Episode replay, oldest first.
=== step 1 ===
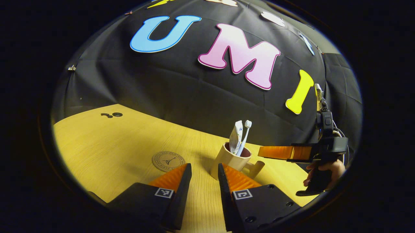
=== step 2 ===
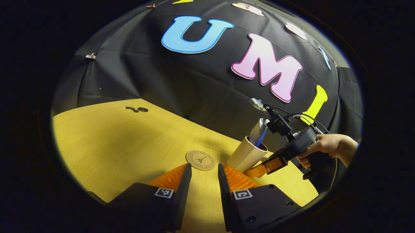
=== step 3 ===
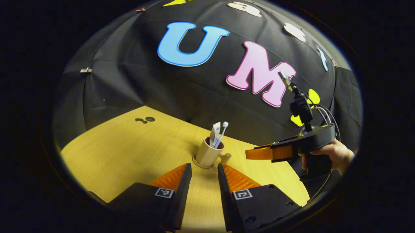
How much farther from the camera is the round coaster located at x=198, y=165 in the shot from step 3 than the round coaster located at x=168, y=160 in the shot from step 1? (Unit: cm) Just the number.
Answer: 10.4
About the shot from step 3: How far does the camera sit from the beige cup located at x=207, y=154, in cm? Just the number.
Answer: 31.6
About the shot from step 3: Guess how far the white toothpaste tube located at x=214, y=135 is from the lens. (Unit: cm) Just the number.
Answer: 33.2
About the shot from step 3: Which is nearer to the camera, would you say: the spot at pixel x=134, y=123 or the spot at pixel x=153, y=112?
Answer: spot at pixel x=134, y=123
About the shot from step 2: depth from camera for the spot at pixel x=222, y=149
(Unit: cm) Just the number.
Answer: 37.5
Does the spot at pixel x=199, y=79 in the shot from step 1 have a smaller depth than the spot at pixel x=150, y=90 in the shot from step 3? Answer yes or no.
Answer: Yes
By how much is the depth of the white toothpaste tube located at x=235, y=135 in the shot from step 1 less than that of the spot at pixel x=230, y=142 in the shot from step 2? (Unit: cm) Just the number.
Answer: 26.7
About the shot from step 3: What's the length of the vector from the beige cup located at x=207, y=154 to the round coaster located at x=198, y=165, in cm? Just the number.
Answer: 6.4
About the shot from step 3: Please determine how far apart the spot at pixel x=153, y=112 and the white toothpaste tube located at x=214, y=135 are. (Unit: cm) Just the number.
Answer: 43.6
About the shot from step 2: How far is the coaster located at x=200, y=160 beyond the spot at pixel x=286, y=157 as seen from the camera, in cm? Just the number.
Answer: 9.0
